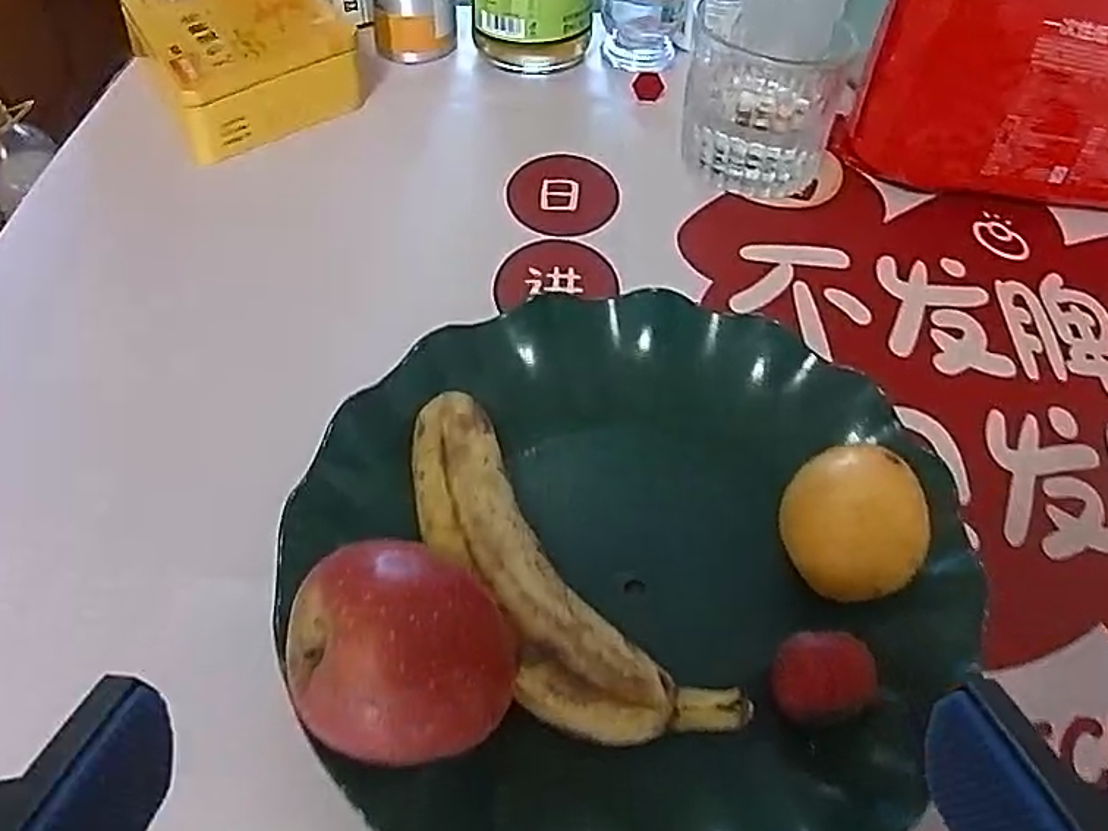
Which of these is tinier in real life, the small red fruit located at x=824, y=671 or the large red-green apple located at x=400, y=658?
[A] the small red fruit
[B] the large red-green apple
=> A
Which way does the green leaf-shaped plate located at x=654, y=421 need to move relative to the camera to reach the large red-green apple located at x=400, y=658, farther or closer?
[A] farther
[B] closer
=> B
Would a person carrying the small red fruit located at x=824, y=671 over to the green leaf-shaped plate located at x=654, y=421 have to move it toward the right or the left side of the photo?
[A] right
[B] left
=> B
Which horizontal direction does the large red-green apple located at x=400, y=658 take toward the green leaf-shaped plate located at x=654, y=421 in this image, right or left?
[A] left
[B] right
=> B
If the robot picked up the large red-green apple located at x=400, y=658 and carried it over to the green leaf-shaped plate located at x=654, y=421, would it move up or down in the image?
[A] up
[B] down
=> A
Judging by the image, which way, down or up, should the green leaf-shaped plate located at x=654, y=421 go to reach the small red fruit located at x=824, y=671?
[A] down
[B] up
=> A
